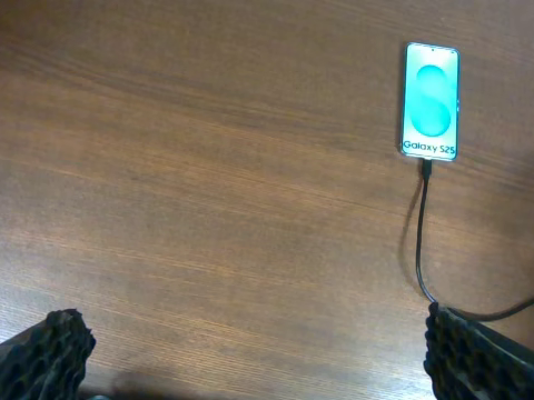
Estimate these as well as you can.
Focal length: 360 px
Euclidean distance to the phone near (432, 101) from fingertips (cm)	43
